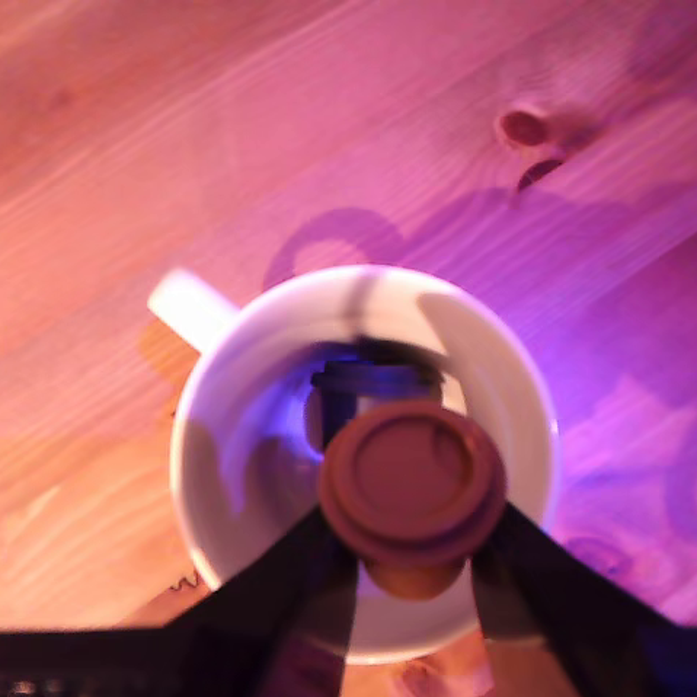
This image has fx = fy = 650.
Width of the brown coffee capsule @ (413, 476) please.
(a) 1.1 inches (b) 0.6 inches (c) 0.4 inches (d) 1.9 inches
a
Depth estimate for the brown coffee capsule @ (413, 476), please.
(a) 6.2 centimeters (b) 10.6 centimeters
b
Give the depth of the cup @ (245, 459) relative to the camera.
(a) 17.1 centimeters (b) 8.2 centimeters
a
